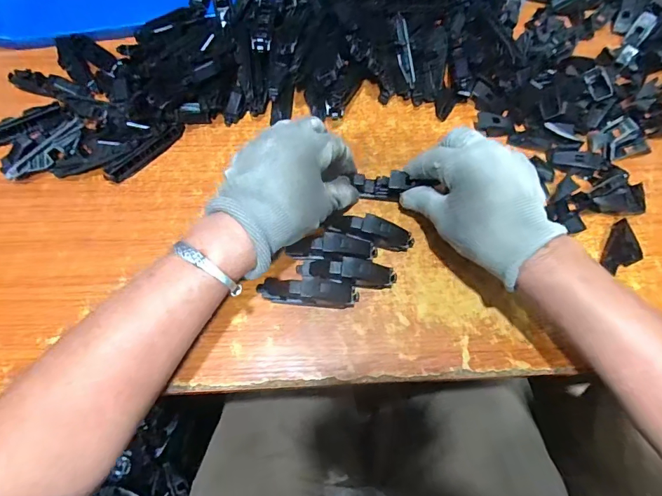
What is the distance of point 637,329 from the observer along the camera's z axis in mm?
254

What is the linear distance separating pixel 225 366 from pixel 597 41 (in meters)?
0.52

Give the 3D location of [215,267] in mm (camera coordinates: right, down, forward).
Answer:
(-76, 13, 270)

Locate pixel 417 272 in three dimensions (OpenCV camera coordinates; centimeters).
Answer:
(7.6, 2.1, 35.6)

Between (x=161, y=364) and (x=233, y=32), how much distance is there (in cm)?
31.7

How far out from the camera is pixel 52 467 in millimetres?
216

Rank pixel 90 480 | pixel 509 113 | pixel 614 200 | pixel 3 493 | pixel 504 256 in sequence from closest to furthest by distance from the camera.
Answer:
pixel 3 493 < pixel 90 480 < pixel 504 256 < pixel 614 200 < pixel 509 113

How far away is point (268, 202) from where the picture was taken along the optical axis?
0.29 metres

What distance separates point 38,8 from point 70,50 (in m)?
0.06

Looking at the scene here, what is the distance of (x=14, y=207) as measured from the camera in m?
0.37

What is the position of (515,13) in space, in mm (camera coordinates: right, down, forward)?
(206, -263, 457)

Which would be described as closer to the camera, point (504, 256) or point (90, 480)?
point (90, 480)

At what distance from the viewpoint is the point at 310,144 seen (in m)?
0.30

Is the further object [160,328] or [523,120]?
[523,120]

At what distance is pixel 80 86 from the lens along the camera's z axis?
40.7 centimetres

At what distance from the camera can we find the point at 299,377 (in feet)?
1.05

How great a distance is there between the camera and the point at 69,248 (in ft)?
1.17

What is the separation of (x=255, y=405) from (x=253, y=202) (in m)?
0.24

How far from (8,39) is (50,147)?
161mm

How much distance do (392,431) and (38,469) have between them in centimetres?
31.3

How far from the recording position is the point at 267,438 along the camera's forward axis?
407mm

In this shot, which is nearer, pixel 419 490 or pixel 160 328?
pixel 160 328

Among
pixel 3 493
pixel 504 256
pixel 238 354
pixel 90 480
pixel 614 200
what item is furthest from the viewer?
pixel 614 200
